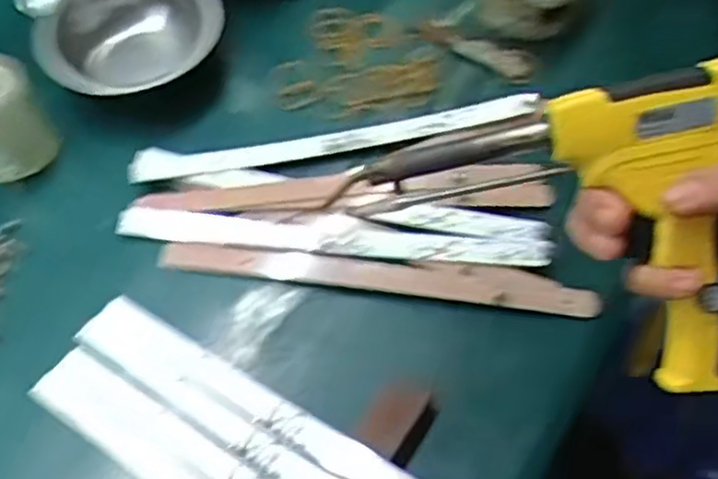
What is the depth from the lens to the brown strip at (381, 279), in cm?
47.2
